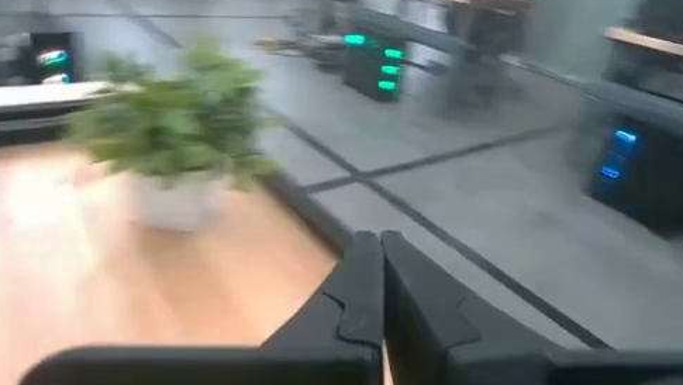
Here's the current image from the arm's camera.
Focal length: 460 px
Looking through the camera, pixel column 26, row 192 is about 1.4 ft away.
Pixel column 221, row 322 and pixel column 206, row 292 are 0.1 ft apart.
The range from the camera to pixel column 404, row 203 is 7.2 ft.
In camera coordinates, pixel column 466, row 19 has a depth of 10.2 ft.
